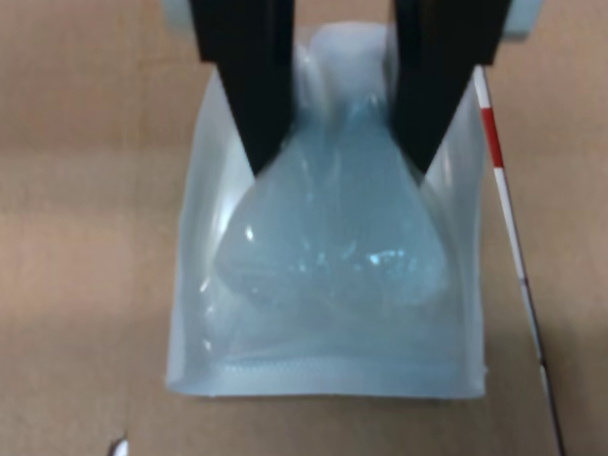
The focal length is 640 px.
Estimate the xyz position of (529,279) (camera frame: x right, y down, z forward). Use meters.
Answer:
(0.044, 0.010, 0.123)

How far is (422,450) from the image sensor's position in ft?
0.369

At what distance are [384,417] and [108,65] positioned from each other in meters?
0.098

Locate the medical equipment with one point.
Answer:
[332,267]

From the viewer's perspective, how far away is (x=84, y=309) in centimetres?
12.5

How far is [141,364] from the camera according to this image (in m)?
0.120

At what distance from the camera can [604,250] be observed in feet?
0.411

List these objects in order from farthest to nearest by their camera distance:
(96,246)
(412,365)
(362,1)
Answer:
(362,1), (96,246), (412,365)

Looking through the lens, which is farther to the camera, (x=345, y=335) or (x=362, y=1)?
(x=362, y=1)

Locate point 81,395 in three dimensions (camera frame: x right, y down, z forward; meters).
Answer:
(-0.041, 0.031, 0.119)

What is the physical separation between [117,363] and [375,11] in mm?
97

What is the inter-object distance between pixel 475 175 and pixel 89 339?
80 mm

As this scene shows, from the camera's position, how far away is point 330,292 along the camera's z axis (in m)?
0.110

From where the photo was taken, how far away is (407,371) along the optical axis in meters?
0.110

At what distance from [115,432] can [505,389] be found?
0.231 feet

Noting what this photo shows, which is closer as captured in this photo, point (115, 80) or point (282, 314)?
point (282, 314)

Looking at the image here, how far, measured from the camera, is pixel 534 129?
0.136m

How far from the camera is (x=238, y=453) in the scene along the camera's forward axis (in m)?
0.113
